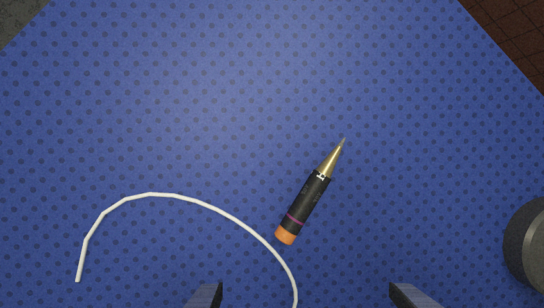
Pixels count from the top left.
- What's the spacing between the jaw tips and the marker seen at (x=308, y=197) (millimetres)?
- 109 mm from the fingertips.
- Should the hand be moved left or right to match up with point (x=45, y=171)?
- Hmm, left.
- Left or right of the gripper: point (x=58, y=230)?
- left
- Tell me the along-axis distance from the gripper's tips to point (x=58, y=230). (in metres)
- About 0.113 m along the axis.
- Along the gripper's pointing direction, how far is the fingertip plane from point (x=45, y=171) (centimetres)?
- It's 11.2 cm.
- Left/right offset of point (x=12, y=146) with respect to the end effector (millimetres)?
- Probably 217 mm left.
